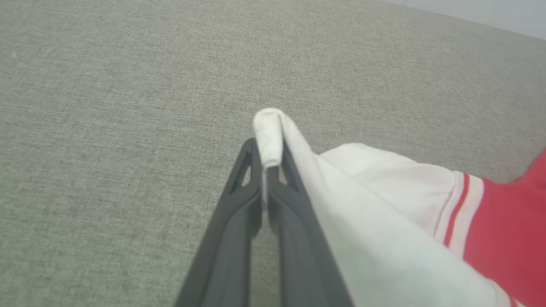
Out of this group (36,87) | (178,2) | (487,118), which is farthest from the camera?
(178,2)

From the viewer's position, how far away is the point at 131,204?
147mm

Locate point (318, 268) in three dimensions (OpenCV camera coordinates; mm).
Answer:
(9, 23, 63)

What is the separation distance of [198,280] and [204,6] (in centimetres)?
27.3

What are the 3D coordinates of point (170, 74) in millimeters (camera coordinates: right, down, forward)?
(-71, -55, 202)

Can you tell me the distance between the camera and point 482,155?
0.202 m

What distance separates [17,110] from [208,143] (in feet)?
0.369

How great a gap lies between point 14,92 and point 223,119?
128mm

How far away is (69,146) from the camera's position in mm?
159

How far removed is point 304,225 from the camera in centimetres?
7.1

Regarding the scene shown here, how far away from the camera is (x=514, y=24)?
582 mm

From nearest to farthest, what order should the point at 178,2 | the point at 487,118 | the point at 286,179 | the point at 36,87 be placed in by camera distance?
the point at 286,179, the point at 36,87, the point at 487,118, the point at 178,2

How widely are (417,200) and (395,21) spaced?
0.250 metres

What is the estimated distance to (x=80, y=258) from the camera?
132 millimetres

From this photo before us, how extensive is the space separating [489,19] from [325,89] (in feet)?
1.935

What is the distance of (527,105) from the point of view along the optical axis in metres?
0.250

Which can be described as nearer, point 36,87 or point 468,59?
point 36,87

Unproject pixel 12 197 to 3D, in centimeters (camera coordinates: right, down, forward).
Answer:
(-12.4, 2.1, 14.0)

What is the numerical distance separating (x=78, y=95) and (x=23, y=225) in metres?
0.082

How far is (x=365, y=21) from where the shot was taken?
1.011 ft

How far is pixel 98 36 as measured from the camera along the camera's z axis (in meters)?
0.217

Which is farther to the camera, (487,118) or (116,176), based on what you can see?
(487,118)
